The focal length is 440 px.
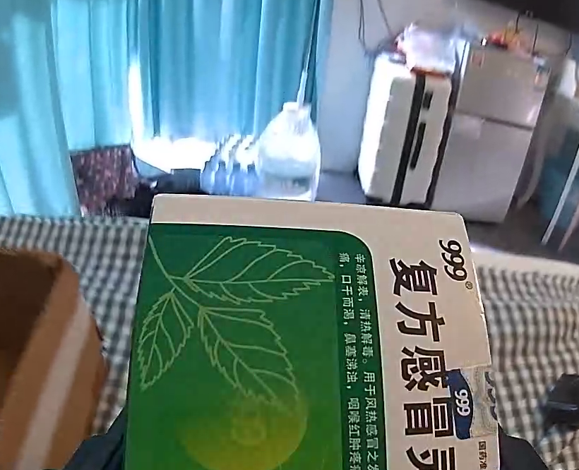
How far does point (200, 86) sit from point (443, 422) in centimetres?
221.4

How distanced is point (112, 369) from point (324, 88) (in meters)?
1.837

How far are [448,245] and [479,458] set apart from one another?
0.049m

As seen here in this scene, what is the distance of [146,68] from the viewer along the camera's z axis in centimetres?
198.9

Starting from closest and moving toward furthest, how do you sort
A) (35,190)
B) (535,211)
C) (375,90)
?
(35,190) < (375,90) < (535,211)

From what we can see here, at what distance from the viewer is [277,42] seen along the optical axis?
1954mm

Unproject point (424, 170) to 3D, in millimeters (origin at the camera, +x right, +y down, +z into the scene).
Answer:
(571, -282, 1775)

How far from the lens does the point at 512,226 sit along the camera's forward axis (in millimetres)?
1916

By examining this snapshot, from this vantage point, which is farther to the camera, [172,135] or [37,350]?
[172,135]

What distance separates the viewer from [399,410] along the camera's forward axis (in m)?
0.078

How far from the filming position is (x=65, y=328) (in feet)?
1.023

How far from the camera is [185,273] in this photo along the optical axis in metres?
0.089

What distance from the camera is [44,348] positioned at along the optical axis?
0.277 m

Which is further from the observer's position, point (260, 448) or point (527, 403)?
point (527, 403)

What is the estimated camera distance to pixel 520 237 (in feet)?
6.064

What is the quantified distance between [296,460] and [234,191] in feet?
5.535

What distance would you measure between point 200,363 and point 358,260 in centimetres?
4.0

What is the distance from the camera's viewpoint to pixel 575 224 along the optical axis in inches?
67.48

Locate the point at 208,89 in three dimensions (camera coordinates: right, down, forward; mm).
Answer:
(-411, -745, 2097)

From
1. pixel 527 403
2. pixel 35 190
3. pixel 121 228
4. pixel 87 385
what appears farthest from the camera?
pixel 35 190

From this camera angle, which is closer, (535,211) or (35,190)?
(35,190)

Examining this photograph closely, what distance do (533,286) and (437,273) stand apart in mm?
541

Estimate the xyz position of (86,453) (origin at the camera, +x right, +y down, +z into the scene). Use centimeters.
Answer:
(-4.2, 4.4, 7.4)
